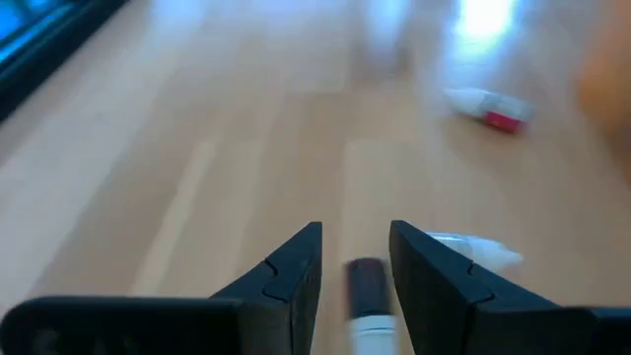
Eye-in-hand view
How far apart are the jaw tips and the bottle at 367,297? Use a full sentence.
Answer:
The distance separating the bottle at 367,297 from the fingertips is 31 millimetres.
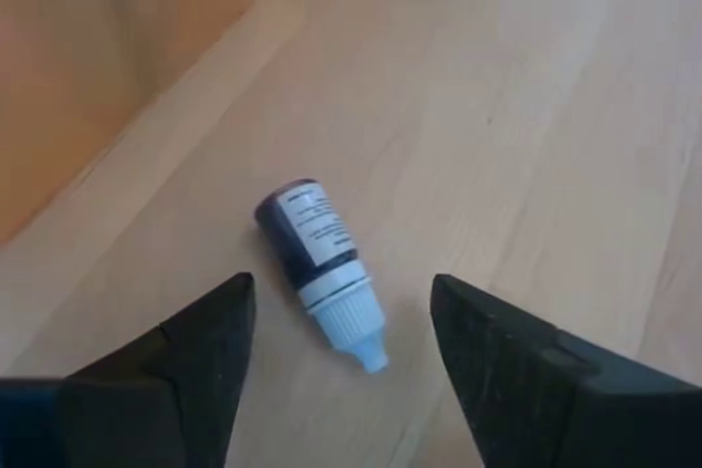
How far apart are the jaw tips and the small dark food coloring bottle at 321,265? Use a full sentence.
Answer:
The distance separating the small dark food coloring bottle at 321,265 from the fingertips is 17 millimetres.
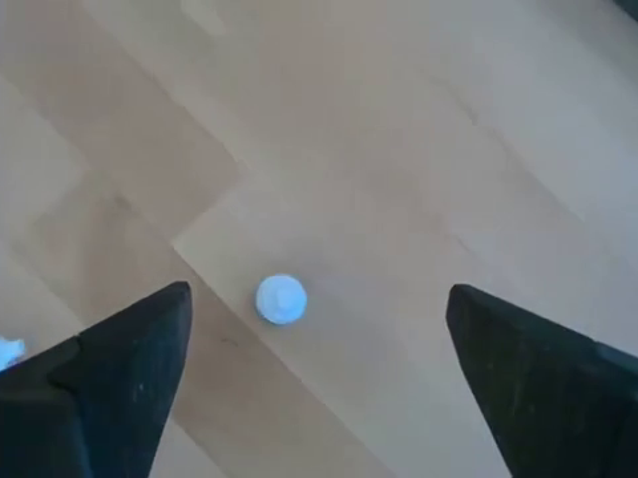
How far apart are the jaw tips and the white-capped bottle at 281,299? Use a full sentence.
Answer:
The distance separating the white-capped bottle at 281,299 from the fingertips is 49 millimetres.
